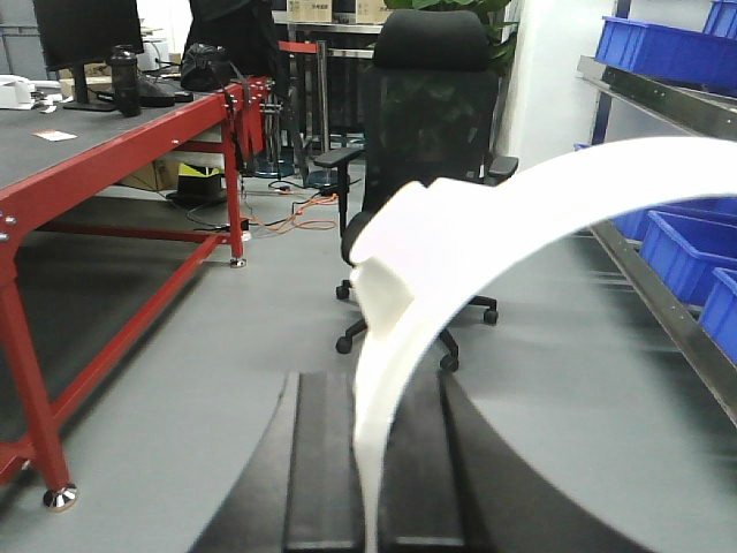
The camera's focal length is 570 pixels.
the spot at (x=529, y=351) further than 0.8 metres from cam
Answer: yes
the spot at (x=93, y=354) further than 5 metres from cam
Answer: no
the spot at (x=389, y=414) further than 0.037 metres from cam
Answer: yes
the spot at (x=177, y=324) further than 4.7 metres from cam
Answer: no
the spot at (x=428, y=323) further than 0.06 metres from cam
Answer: yes
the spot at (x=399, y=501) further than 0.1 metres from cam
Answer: no
